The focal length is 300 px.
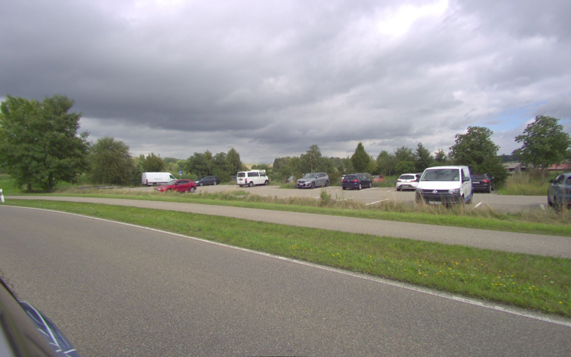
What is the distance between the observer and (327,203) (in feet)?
51.8

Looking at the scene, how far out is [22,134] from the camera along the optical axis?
32.1 meters

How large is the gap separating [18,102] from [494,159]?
49.4 meters

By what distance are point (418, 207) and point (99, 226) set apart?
12.5m

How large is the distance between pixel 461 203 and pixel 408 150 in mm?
48126

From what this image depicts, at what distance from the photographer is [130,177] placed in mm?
52719

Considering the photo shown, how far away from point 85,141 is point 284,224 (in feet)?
121

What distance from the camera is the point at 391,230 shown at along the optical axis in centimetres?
912

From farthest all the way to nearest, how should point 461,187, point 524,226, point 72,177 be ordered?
point 72,177 → point 461,187 → point 524,226

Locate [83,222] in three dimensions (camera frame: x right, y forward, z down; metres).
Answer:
(-7.03, 10.54, 1.57)

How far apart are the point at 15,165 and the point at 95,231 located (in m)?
34.1

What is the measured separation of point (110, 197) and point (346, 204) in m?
20.2

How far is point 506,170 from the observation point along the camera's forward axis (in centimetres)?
2475

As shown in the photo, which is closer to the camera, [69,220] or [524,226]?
[524,226]

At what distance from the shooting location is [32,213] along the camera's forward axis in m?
14.3

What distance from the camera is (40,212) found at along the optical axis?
14.6 metres

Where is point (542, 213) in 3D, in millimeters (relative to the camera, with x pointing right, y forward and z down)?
(9261, 10528, 1238)

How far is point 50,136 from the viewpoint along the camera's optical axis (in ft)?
105

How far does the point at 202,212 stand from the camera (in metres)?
14.3

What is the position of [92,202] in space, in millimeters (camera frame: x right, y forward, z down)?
(-13763, 21612, 1787)

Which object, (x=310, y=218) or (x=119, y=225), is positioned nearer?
(x=119, y=225)

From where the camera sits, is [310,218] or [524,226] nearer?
[524,226]

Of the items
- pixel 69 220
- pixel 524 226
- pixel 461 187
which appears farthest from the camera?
pixel 461 187
